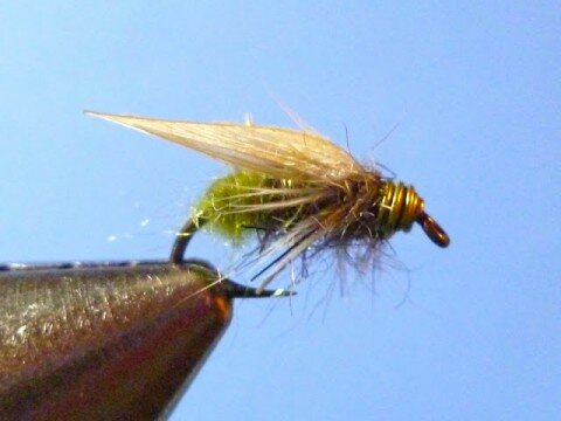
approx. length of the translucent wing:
1.2 centimetres
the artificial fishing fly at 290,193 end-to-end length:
1.7 centimetres
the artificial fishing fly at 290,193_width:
0.7 centimetres
